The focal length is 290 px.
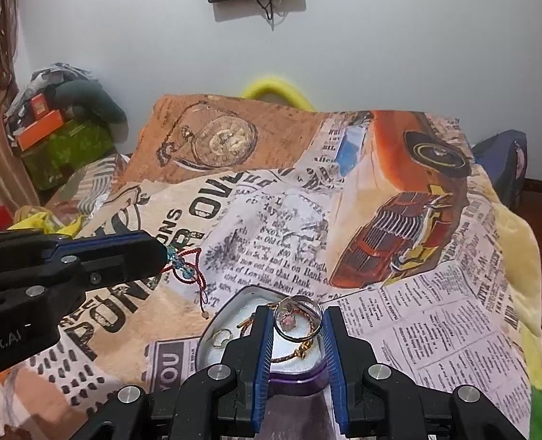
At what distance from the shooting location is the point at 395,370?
73 millimetres

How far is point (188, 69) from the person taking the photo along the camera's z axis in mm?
1305

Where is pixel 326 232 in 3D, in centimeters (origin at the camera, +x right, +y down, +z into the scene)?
(5.7, 1.3, 30.4)

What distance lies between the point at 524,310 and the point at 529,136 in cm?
136.8

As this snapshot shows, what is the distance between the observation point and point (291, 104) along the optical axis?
1.29 m

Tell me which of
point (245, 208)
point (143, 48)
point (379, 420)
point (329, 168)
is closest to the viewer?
point (379, 420)

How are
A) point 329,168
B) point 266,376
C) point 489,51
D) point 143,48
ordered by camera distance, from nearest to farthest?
point 266,376, point 329,168, point 489,51, point 143,48

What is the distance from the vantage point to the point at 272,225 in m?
0.32

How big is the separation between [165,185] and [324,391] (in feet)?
1.39

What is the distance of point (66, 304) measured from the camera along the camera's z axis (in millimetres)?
76

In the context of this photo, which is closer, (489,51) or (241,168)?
(241,168)

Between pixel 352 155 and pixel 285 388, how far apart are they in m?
0.48

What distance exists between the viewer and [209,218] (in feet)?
1.12

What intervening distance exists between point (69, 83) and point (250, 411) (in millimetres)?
1782

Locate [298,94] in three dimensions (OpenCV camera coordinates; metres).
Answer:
(0.119, -0.584, 1.275)

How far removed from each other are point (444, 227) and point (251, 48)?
48.05 inches

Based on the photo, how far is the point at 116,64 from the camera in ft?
4.34

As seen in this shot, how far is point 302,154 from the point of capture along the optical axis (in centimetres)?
56.3

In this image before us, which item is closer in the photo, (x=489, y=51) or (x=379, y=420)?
(x=379, y=420)

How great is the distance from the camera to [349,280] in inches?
10.77

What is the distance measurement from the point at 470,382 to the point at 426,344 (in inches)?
1.97

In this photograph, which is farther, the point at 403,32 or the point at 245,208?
the point at 403,32

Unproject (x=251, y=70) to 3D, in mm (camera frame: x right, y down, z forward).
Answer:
(-99, -702, 1258)
